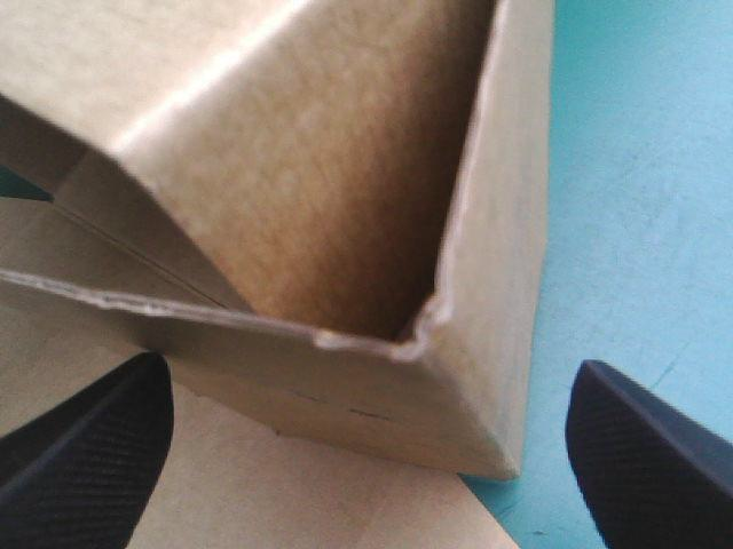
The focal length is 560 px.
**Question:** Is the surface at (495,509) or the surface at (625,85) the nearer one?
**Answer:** the surface at (495,509)

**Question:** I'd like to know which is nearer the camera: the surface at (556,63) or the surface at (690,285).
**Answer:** the surface at (690,285)

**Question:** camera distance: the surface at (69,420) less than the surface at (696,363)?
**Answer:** yes

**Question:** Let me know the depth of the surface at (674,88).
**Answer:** 28.5 cm

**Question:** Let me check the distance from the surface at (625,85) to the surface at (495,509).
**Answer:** 21.5 cm

